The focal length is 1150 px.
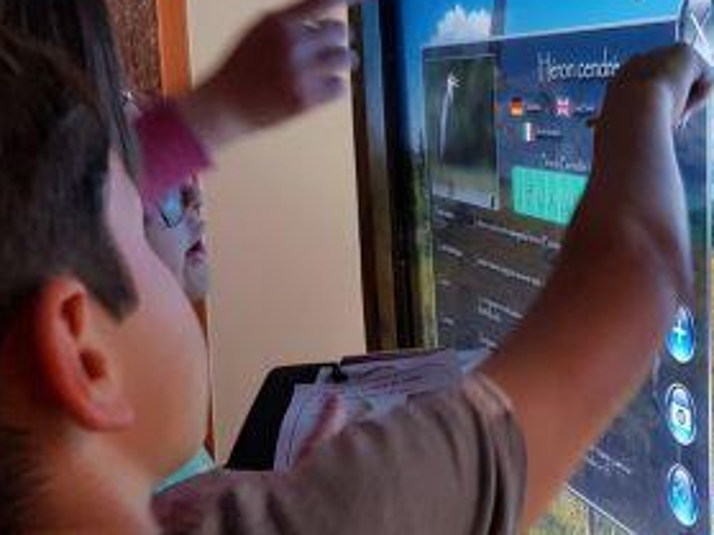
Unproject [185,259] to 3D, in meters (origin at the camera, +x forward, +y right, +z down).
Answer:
(1.14, -0.17, -0.01)

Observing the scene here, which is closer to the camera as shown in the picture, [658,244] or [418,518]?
[418,518]

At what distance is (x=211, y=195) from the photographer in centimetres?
266

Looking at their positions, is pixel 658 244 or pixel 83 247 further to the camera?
pixel 658 244

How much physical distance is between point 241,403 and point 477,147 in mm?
1693

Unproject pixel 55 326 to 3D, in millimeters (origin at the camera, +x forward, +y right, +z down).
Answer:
(466, -121, 24)

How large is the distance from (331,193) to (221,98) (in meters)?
1.71

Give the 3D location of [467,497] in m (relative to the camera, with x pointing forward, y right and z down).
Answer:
(0.48, 0.05, 0.10)

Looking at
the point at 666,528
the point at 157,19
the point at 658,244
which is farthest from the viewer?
the point at 157,19

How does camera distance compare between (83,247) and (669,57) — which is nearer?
(83,247)

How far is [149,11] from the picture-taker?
8.04 feet

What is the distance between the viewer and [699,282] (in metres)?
0.82

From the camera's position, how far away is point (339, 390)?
1.21m

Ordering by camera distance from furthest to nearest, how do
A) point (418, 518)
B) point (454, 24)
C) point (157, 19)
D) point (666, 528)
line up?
point (157, 19)
point (454, 24)
point (666, 528)
point (418, 518)

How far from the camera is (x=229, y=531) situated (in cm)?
46

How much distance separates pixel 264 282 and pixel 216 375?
0.25 m

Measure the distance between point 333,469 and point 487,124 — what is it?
28.0 inches

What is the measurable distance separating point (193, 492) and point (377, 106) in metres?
0.71

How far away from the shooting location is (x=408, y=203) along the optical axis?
141 cm

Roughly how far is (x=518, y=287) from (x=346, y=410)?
207mm

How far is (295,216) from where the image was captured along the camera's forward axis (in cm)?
275

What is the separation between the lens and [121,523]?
52 cm

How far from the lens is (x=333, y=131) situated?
2.74 meters
